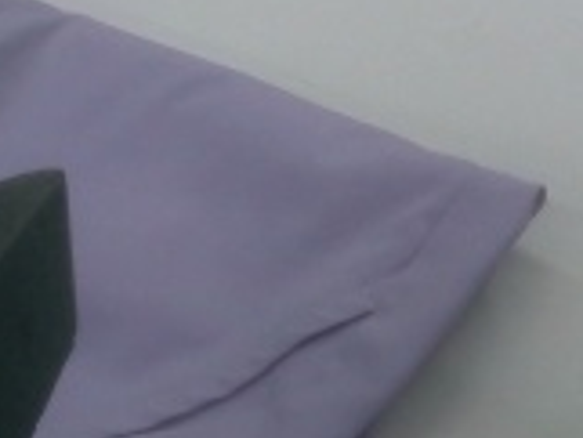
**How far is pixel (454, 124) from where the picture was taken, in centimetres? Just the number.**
22.6

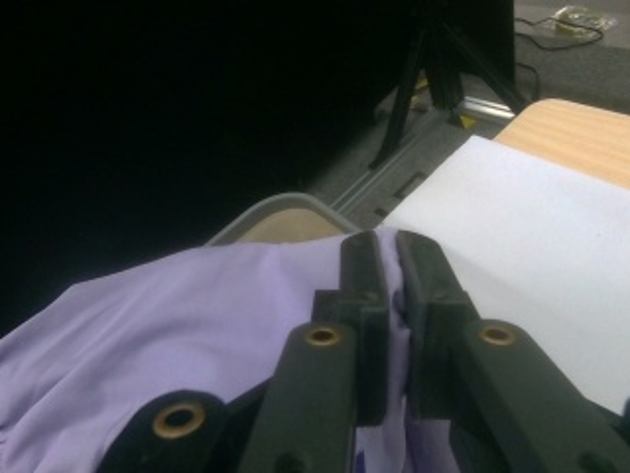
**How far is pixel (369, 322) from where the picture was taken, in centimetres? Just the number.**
7.6

